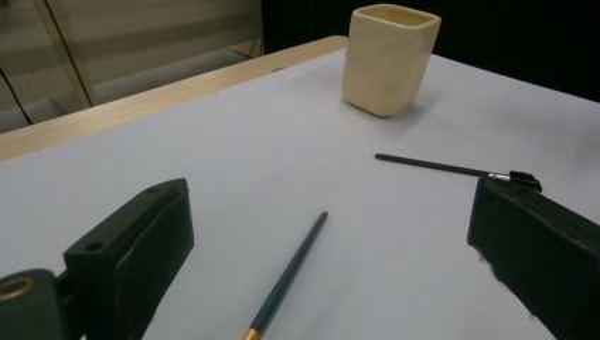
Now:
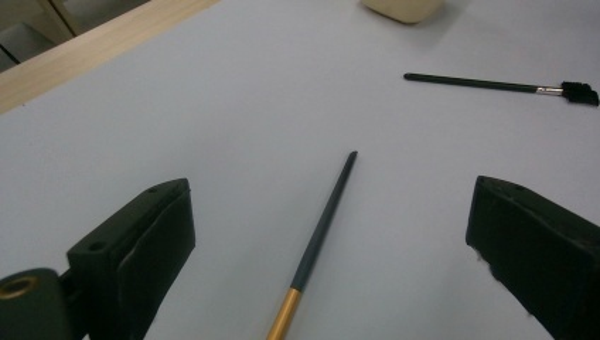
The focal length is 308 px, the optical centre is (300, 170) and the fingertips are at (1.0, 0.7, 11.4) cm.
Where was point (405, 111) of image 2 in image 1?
[374, 183]
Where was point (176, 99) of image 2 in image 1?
[171, 158]
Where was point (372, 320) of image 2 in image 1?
out of view
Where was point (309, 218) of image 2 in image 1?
[277, 266]
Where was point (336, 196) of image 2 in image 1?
[304, 247]
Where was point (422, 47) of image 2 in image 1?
[392, 135]
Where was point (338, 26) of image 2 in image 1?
[322, 114]
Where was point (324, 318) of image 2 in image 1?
out of view
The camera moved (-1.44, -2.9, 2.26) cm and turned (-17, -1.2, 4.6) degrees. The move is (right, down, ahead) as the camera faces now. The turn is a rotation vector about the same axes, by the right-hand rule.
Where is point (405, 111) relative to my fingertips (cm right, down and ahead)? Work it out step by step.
In image 1: (374, 183)
Lens distortion: small
Without the rotation = (374, 183) rotated by (17, 1.2, -4.6) degrees = (381, 83)
Shift in y = 83 - 111 = -28 px
Pixels from centre = 83 - 170 = -87 px
Depth = (focal length · move down - pixels from centre · move ahead) / shift = (308 · (-2.9) - (-87) · 2.26) / (-28) = (-893.2 - (-196.62)) / (-28) = -696.58 / (-28) = 24.9 cm
Right of the camera = (x - centre x) · depth / focal length = (405 - 300) · 24.9 / 308 = 8.5 cm
Down from the camera = (y - centre y) · depth / focal length = (111 - 170) · 24.9 / 308 = -4.8 cm
Offset = (right, down, depth) - fingertips = (8.5, -4.8, 24.9) - (1.0, 0.7, 11.4) = (7.5, -5.5, 13.5) cm
Between the fingers? no
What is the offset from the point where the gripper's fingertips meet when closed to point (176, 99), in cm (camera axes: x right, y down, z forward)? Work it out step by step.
In image 1: (171, 158)
Lens distortion: small
Without the rotation = (171, 158) rotated by (17, 1.2, -4.6) degrees = (168, 74)
Shift in y = 74 - 99 = -25 px
Pixels from centre = 74 - 170 = -96 px
Depth = (focal length · move down - pixels from centre · move ahead) / shift = (308 · (-2.9) - (-96) · 2.26) / (-25) = (-893.2 - (-216.96)) / (-25) = -676.24 / (-25) = 27.0 cm
Right of the camera = (x - centre x) · depth / focal length = (176 - 300) · 27.0 / 308 = -10.9 cm
Down from the camera = (y - centre y) · depth / focal length = (99 - 170) · 27.0 / 308 = -6.2 cm
Offset = (right, down, depth) - fingertips = (-10.9, -6.2, 27.0) - (1.0, 0.7, 11.4) = (-11.9, -6.9, 15.6) cm
Between the fingers? no
